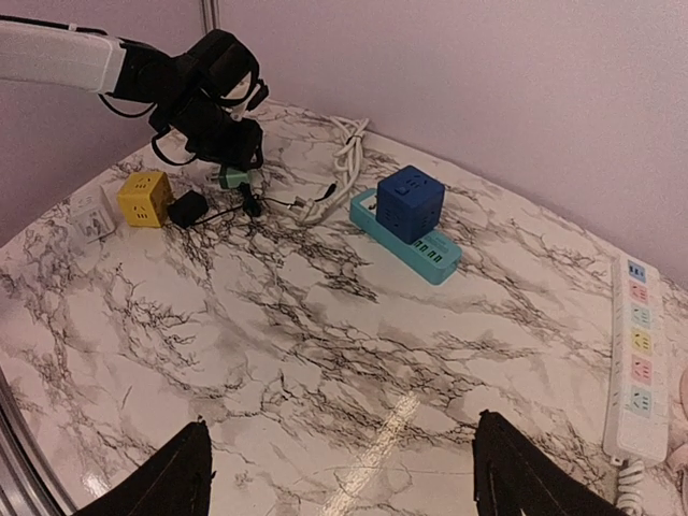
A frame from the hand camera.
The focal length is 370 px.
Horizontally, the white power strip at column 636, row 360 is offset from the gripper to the right.
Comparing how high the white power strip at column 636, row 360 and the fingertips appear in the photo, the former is higher.
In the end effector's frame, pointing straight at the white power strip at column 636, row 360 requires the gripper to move down.
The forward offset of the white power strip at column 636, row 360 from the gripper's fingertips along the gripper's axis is 171 mm.
